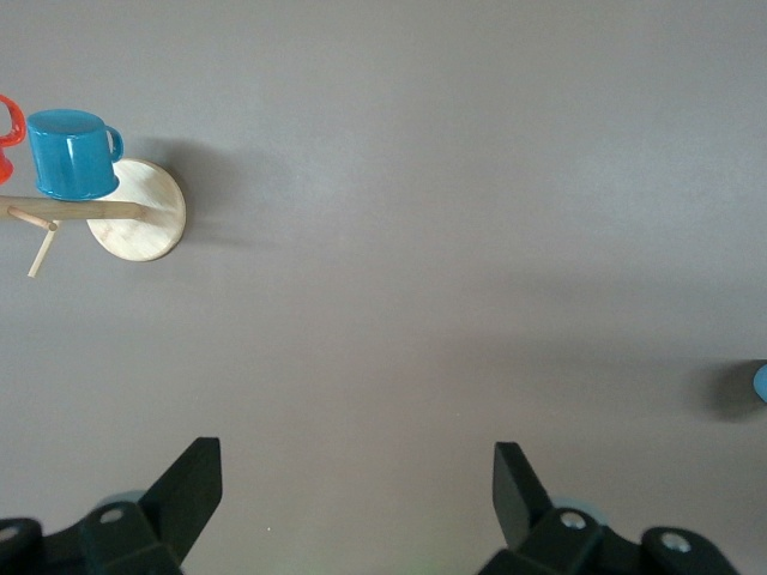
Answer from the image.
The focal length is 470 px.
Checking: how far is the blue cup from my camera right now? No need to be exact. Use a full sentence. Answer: The blue cup sits 444 mm from the camera.
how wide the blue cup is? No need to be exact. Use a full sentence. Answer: The blue cup measures 91 mm across.
